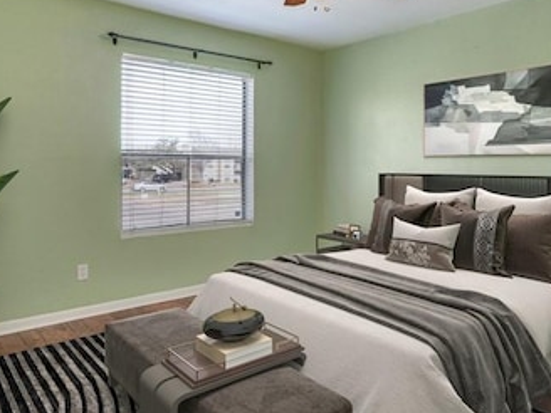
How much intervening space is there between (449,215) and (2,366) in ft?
9.72

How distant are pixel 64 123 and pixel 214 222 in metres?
1.59

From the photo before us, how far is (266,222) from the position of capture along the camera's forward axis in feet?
16.9

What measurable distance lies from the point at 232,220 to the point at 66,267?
153cm

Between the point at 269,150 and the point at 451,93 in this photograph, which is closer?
the point at 451,93

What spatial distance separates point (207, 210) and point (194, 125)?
33.3 inches

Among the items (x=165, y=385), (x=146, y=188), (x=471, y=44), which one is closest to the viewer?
(x=165, y=385)

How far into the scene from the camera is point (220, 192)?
4880mm

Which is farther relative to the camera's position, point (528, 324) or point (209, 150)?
point (209, 150)

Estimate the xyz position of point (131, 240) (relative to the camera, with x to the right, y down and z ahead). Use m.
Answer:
(-1.20, 0.28, 4.38)

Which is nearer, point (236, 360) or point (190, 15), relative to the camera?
point (236, 360)

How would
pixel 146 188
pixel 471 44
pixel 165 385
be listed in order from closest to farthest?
pixel 165 385
pixel 471 44
pixel 146 188

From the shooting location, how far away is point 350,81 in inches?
198

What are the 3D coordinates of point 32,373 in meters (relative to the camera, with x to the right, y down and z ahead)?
(-1.38, 0.96, 3.12)

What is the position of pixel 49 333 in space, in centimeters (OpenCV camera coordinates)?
(-160, 90, 384)

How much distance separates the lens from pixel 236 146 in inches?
194

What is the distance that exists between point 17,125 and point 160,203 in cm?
126

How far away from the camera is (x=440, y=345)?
6.08 ft

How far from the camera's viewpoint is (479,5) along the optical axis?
356cm

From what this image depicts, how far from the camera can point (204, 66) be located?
458 centimetres

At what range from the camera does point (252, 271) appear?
3.05 meters

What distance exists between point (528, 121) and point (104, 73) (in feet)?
11.4

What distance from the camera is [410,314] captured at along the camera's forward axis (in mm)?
2100
